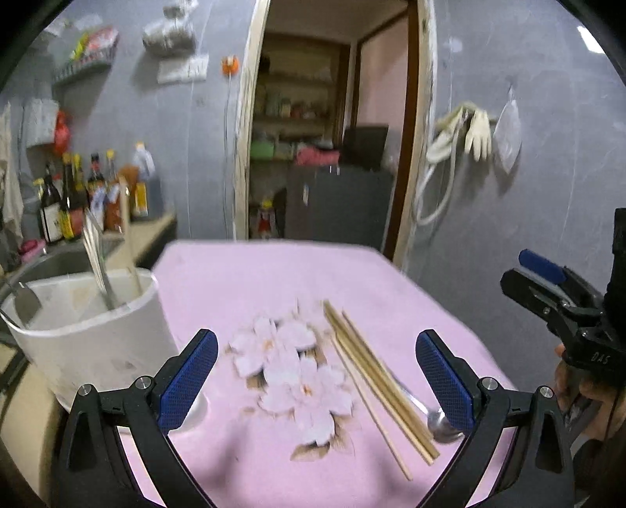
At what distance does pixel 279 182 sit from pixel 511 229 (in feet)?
5.829

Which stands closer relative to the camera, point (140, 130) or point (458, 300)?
point (140, 130)

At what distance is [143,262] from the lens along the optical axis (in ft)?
1.431

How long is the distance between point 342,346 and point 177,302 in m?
0.235

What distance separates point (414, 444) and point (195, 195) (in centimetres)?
82.9

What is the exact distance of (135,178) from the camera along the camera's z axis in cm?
52.7

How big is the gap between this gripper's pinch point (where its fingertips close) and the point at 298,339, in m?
0.149

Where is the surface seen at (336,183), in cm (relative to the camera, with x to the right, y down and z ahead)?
(11.8, -42.3, 122.0)

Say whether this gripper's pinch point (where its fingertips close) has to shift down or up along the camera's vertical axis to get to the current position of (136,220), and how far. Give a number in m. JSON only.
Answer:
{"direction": "up", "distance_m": 0.166}

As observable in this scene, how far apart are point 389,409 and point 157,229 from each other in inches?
26.30

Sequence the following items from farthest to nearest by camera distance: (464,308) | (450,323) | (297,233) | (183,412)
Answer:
(297,233)
(464,308)
(450,323)
(183,412)

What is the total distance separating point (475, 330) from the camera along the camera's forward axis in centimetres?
77.9

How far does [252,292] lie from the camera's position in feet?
1.126

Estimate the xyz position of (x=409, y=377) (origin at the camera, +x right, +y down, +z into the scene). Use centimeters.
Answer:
(10.3, 12.3, 22.5)

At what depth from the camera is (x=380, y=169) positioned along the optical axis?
1.290 m

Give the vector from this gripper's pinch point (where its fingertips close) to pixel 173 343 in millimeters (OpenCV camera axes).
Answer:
(-99, 22, 12)

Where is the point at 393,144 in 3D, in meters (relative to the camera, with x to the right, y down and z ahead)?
(0.463, -0.693, 1.223)

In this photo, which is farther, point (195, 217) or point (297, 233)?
point (297, 233)

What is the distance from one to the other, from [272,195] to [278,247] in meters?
1.645

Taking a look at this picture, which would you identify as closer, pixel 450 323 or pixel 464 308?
pixel 450 323

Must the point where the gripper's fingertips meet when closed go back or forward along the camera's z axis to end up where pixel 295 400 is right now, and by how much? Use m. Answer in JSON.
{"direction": "forward", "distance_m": 0.062}

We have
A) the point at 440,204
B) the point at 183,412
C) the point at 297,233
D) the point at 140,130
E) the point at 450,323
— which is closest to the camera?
the point at 183,412

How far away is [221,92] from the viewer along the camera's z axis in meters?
0.580

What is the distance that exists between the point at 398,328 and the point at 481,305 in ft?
2.306

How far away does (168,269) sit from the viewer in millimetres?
370

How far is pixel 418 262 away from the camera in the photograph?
1.081m

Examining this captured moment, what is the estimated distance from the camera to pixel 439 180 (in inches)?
35.25
